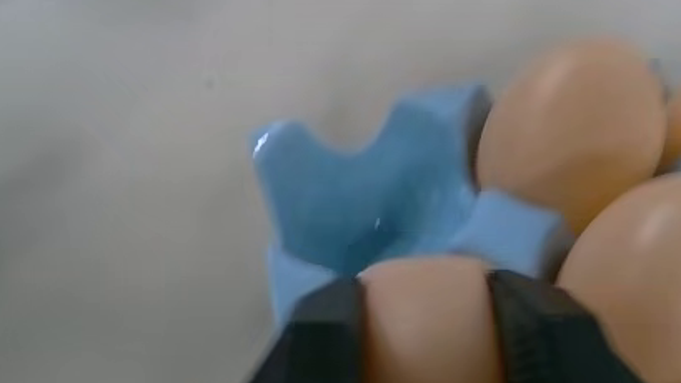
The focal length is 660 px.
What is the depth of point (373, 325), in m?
0.09
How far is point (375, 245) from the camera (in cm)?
15.2
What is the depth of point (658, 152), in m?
0.13
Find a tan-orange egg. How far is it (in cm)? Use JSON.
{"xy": [573, 135], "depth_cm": 12.3}
